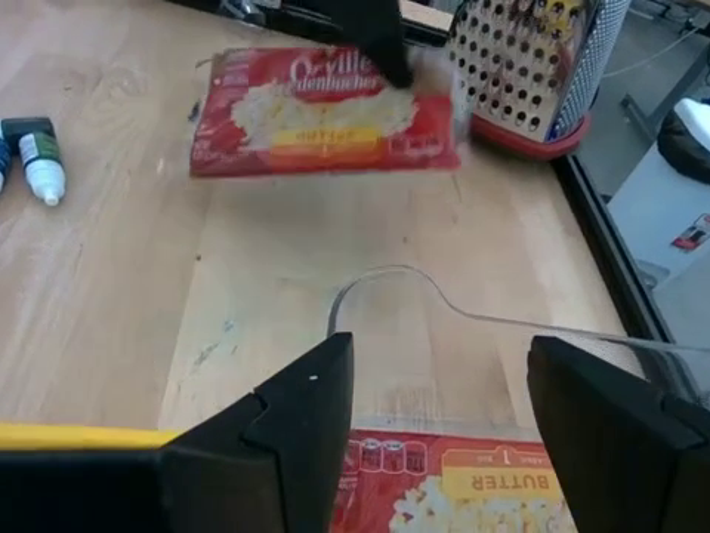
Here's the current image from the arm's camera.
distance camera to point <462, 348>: 288 mm.
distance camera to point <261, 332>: 262 mm.
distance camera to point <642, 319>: 324 mm.
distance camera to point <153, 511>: 37 mm.
